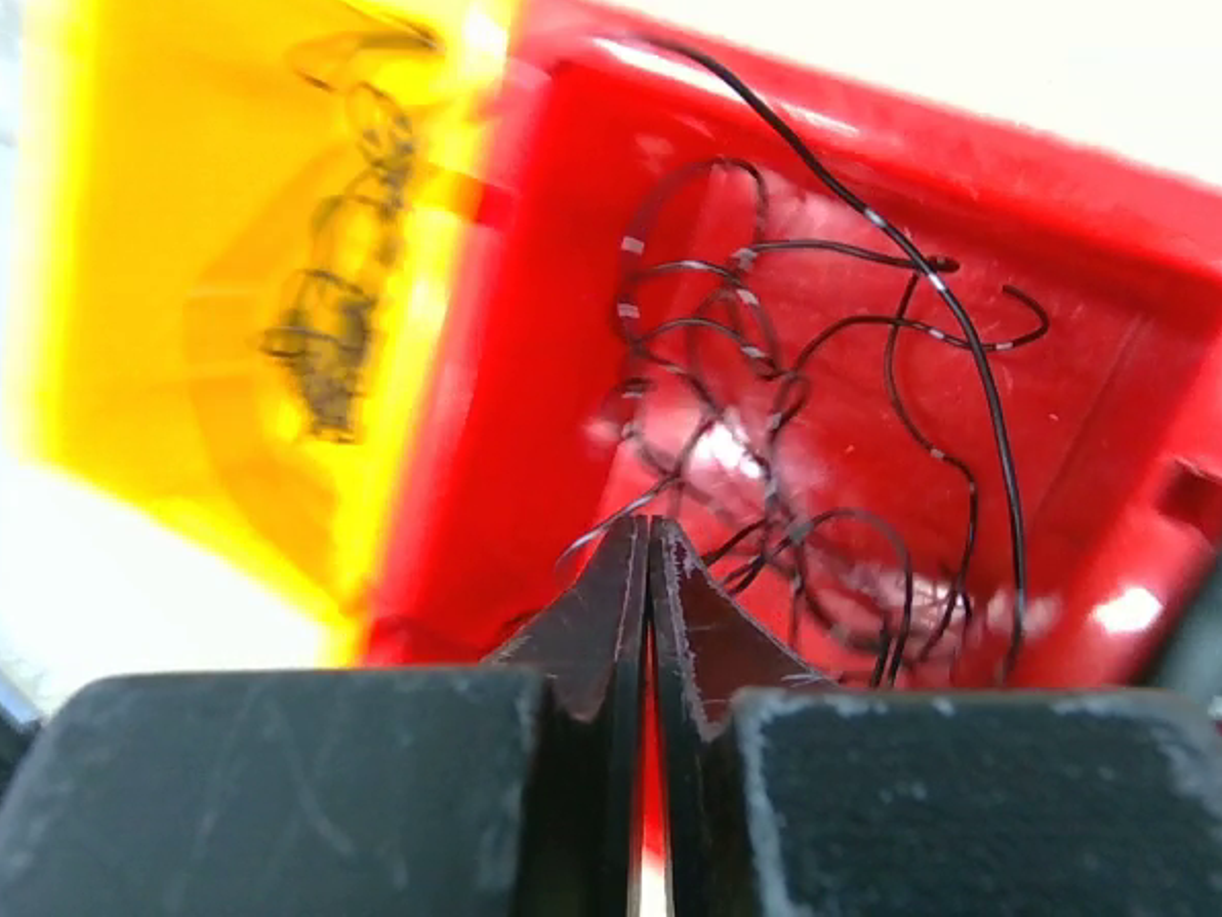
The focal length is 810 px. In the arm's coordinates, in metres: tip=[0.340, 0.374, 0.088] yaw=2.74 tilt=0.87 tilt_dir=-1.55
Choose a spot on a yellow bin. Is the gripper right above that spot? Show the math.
Yellow bin: pixel (253, 126)
Going straight down, the gripper lands at: (756, 487)
Offset right in the image ≈ -0.129 m
Offset up in the image ≈ 0.094 m
Image right, in the arm's axes = (cos(yaw), sin(yaw)) = (cos(2.74), sin(2.74)) = (-0.920, 0.391)
Image up, in the arm's axes = (-sin(yaw), cos(yaw)) = (-0.391, -0.920)
Move = offset right · image right + offset up · image up = -0.129 · (-0.920, 0.391) + 0.094 · (-0.391, -0.920) = (0.082, -0.137) m
New position = tip + move = (0.340, 0.374) + (0.082, -0.137) = (0.422, 0.237) m
Distance to move = √(0.082² + (-0.137)²) = 0.160 m
Lined up (within 0.02 m)? 0.160 ≥ 0.02, so no
